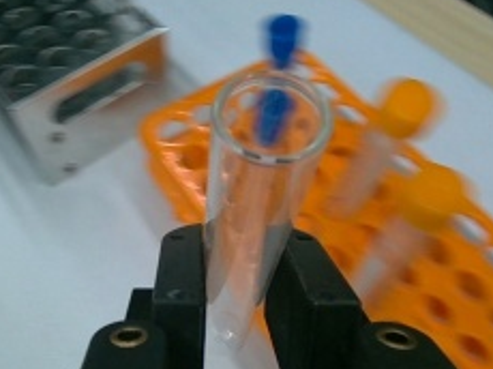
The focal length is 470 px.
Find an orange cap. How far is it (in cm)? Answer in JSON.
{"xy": [436, 189], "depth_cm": 14.4}
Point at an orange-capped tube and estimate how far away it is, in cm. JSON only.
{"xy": [408, 104], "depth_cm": 16.3}
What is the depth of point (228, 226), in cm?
7.5
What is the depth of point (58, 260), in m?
0.285
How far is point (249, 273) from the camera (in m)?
0.087
